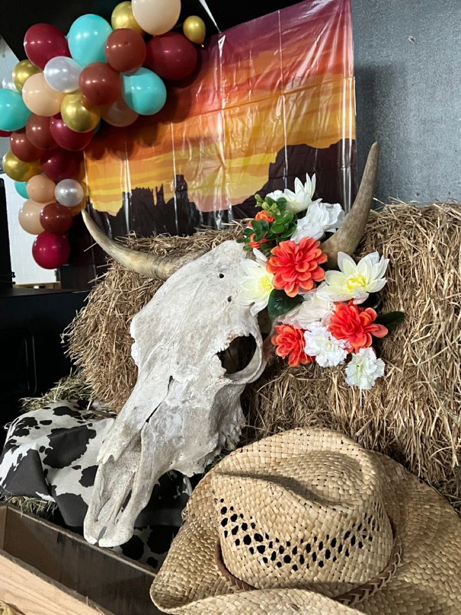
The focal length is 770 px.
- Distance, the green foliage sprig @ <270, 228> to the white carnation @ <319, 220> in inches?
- around 2.6 inches
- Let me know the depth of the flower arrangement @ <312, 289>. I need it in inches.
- around 40.1 inches
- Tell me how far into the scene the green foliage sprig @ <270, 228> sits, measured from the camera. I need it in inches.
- around 41.3 inches
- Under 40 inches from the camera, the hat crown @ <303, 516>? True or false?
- true
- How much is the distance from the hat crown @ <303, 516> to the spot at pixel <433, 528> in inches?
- around 7.2 inches
